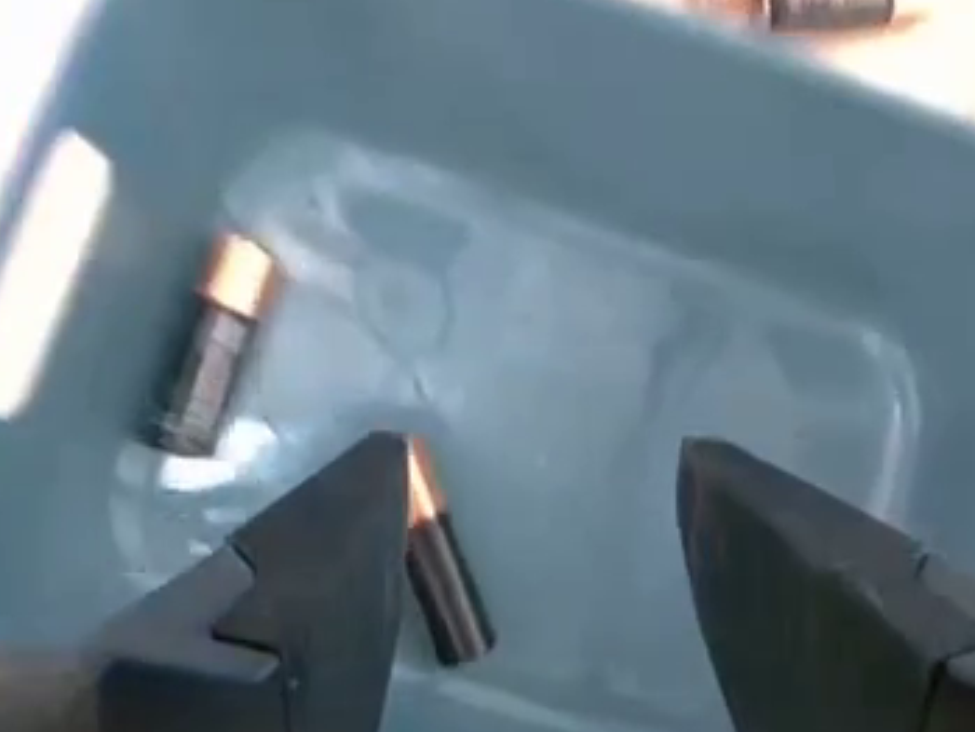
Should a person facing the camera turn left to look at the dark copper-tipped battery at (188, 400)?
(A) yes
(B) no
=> B
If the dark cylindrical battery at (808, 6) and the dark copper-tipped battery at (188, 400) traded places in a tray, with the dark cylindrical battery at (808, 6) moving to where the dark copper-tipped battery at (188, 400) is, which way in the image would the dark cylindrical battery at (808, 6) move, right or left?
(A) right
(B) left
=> B
